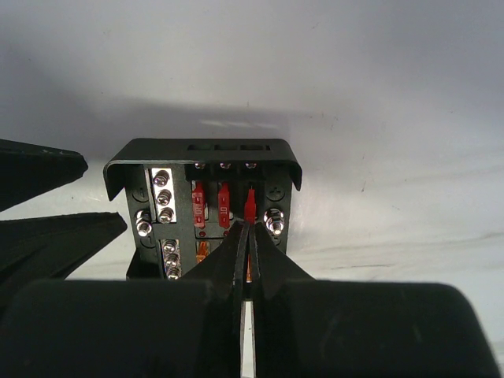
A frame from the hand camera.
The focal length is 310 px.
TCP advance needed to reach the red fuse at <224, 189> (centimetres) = 1.3
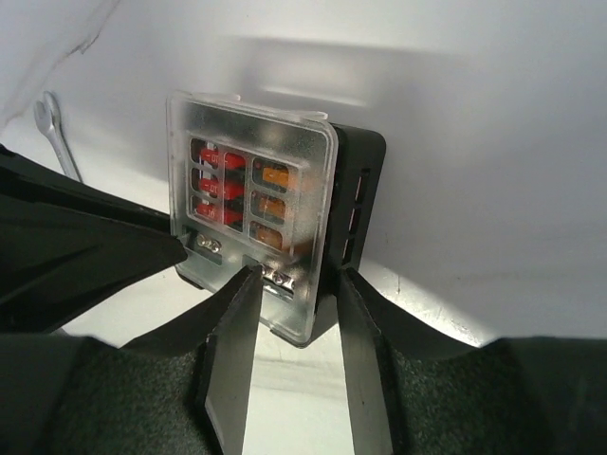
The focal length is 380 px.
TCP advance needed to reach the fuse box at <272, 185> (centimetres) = 2.2
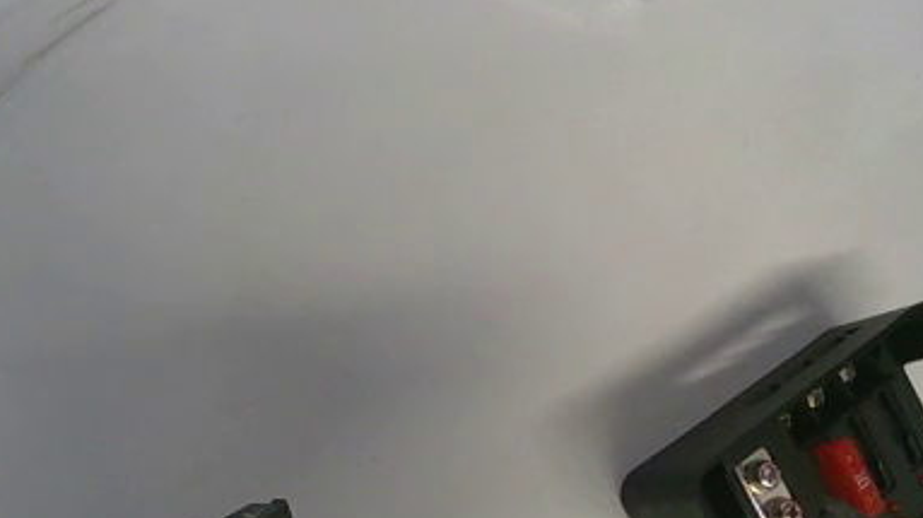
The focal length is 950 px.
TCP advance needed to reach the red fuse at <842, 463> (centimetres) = 4.3
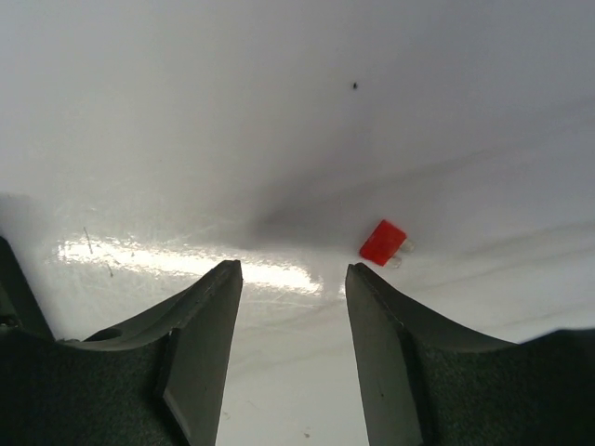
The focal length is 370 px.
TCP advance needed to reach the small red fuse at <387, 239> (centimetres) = 1.4
